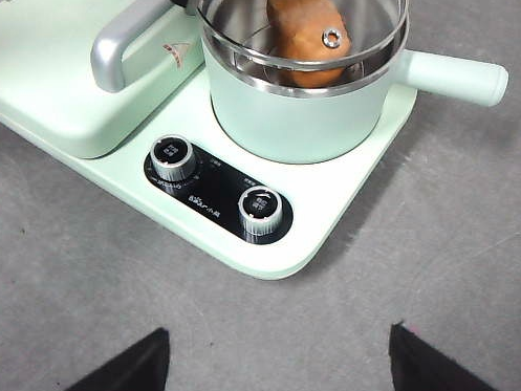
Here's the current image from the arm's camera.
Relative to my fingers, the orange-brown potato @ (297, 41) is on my right.
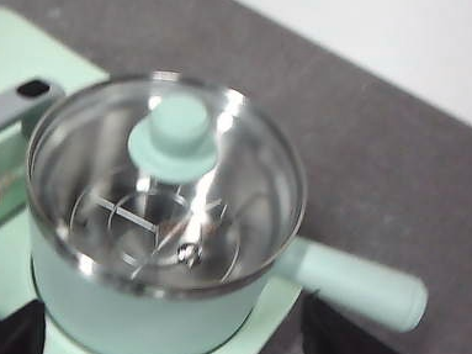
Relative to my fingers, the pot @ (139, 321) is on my left.
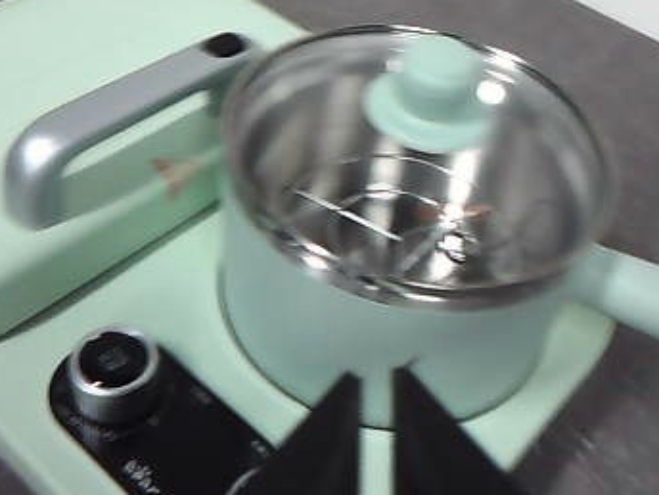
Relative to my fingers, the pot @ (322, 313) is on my left.
